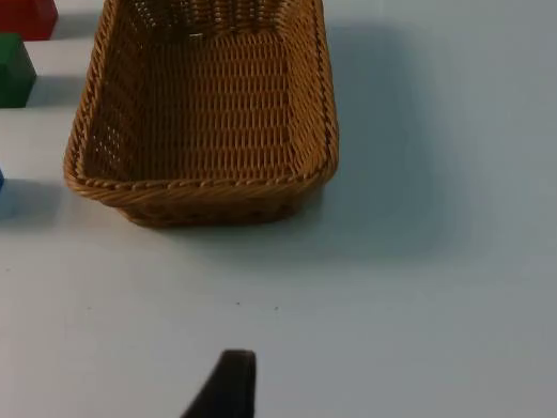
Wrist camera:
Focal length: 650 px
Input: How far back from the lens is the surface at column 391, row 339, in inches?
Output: Around 17.3 in.
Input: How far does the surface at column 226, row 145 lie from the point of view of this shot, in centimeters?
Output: Around 55.9 cm.
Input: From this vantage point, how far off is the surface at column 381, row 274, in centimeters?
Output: Around 47.6 cm.
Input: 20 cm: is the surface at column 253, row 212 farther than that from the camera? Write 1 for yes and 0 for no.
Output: 1
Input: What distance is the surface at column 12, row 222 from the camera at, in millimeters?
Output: Around 521 mm.
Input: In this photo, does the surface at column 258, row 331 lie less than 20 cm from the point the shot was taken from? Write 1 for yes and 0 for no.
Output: 0
